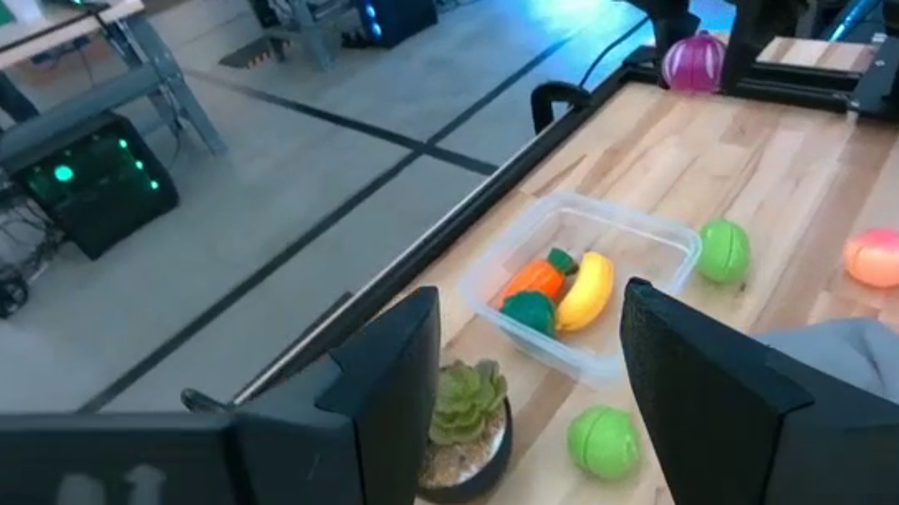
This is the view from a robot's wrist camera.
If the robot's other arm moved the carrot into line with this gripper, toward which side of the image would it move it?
left

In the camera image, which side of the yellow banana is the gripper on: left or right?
left

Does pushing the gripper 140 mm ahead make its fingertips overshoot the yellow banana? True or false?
false

